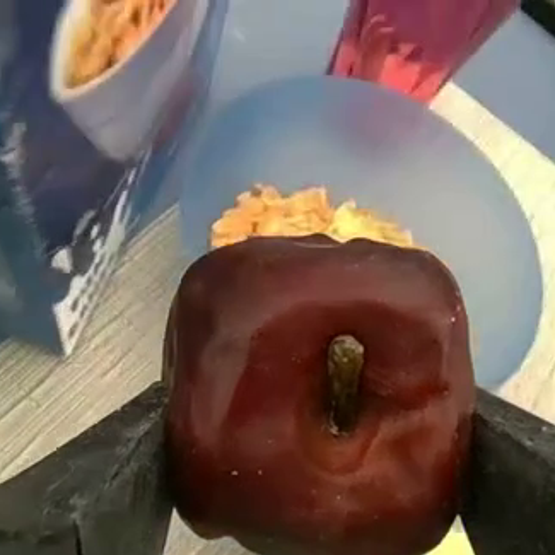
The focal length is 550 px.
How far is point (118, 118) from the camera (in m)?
0.191
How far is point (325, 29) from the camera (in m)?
0.397
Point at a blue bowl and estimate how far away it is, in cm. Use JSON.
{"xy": [320, 130], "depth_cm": 28.8}
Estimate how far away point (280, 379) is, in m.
0.084
